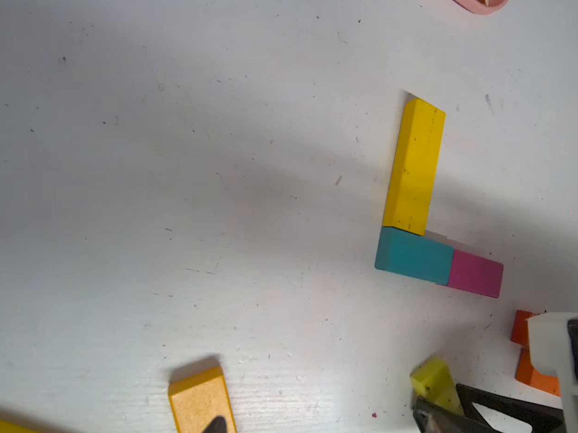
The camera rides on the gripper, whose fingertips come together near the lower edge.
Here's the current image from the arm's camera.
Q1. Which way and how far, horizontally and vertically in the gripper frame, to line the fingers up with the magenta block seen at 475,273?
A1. 12.1cm right, 4.0cm down.

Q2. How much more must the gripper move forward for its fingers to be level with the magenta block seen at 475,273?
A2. 15.5cm.

